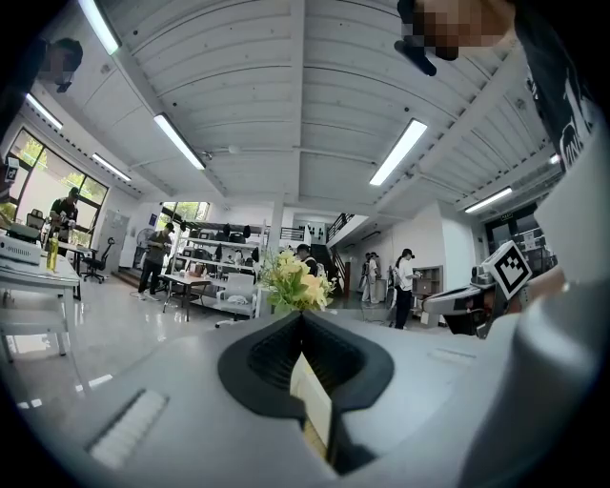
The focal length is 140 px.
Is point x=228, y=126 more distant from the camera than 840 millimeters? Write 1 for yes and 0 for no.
1
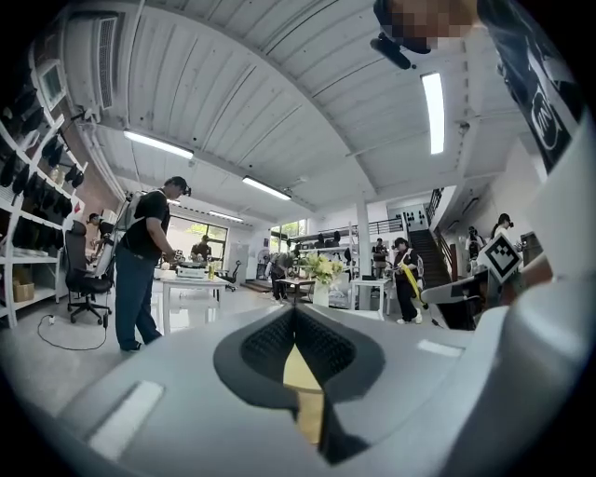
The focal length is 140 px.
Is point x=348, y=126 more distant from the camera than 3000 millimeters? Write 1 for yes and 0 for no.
0
